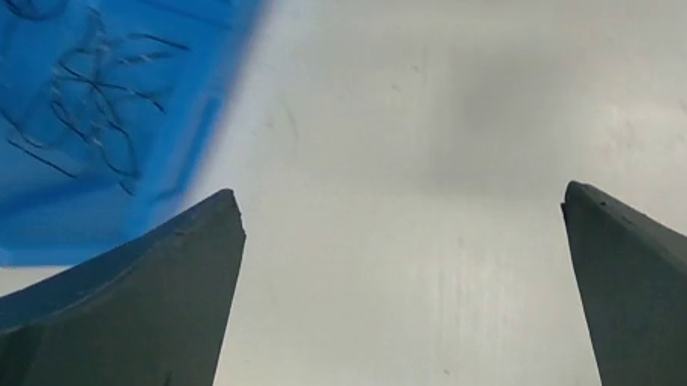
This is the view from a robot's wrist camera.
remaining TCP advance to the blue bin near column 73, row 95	0.190 meters.
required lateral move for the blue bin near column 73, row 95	Left.
